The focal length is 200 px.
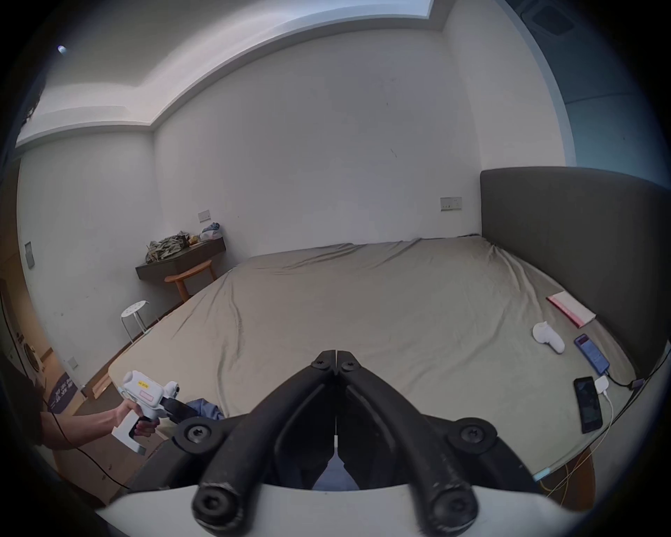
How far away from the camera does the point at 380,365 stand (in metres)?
0.450

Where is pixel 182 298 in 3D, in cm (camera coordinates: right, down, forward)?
(-116.8, 22.1, 121.5)

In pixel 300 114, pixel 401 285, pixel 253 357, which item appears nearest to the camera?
pixel 253 357

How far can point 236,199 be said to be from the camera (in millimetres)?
1552

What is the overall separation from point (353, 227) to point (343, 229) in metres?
0.077

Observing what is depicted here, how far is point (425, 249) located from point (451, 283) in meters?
0.467

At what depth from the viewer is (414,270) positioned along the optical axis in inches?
36.25

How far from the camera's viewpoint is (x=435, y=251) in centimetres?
110.5

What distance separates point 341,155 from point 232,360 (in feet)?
4.540

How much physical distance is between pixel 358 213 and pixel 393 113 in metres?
0.803

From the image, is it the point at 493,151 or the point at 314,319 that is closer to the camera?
the point at 314,319

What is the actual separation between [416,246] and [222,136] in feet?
6.143

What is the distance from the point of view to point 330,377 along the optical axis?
0.280 ft

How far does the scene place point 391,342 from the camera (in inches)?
20.35

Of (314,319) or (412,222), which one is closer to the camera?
(314,319)

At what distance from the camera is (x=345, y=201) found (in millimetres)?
1408

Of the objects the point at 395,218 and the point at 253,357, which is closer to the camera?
the point at 253,357

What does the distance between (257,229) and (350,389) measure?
173.9cm

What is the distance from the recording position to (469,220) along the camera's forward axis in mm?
1263

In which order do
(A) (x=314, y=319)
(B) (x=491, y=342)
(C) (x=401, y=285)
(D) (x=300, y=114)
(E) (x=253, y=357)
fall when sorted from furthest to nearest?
(D) (x=300, y=114), (C) (x=401, y=285), (A) (x=314, y=319), (E) (x=253, y=357), (B) (x=491, y=342)

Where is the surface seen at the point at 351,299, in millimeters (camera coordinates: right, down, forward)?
(64, 120, 774)

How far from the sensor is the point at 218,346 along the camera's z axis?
0.590m

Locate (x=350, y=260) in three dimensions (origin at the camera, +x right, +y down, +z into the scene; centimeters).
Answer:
(8.8, -5.3, 119.9)
